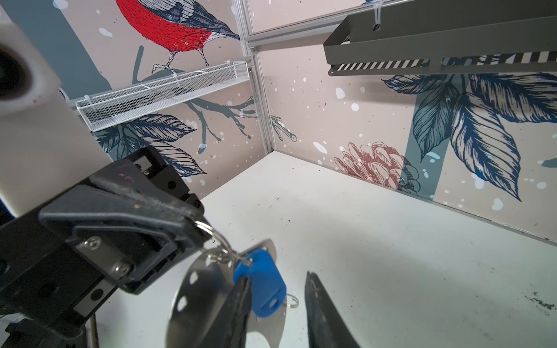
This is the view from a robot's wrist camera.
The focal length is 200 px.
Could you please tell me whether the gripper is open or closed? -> It looks open.
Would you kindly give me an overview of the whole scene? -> A mostly bare white surface sits in a corner between two pale pinkish walls patterned with dark blue leaves, a red and blue bird and a reddish flower. A white mesh shelf is mounted on the left wall and a dark grey slotted shelf on the right one. In the foreground are black robot parts, with a bright blue piece and a rounded metallic object near the dark fingertips.
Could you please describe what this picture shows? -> A robot gripper is seen above a white work surface enclosed by walls decorated with birds, leaves and flowers.
Could you figure out which of the spot at pixel [105, 134] and the spot at pixel [48, 33] is farther away? -> The spot at pixel [105, 134].
The spot at pixel [484, 186] vs the back wall at [332, 120]: is the first one farther from the camera? -> no
